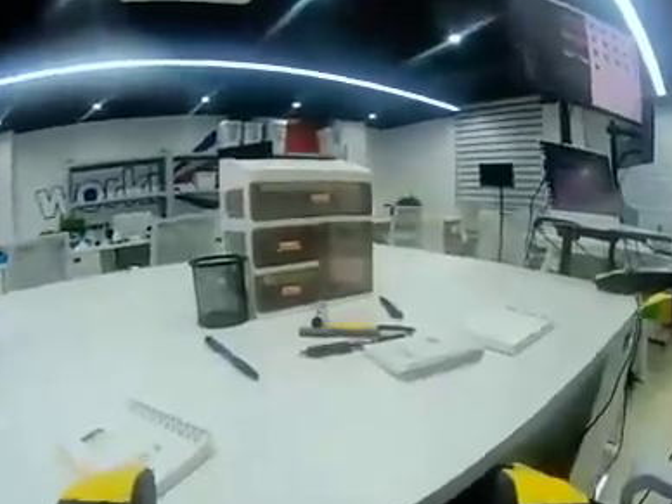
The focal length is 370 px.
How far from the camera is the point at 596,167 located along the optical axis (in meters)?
0.969

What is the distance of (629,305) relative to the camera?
0.559m

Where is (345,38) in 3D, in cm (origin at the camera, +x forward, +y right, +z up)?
(342.6, 11.3, 228.6)

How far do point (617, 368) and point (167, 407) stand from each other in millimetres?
696

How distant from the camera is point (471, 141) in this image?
5.069 metres

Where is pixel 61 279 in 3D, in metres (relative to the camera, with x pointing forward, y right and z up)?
(1.877, -1.771, -0.116)

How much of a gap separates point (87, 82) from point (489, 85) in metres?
5.203

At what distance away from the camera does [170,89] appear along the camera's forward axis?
4.222 meters

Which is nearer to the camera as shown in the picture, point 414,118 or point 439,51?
point 439,51

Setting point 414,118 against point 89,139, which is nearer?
point 89,139

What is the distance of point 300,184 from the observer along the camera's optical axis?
55.7 centimetres

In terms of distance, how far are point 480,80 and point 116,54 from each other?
4.402 m

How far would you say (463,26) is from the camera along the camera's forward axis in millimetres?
3039

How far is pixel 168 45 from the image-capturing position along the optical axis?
3038 mm

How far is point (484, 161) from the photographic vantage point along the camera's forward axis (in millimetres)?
4956

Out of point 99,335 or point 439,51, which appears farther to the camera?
point 439,51

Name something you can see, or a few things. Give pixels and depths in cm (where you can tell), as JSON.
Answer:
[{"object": "black mesh pen cup", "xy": [220, 290]}, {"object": "white desk", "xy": [336, 451], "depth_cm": 23.1}]

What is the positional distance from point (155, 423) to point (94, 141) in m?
5.608
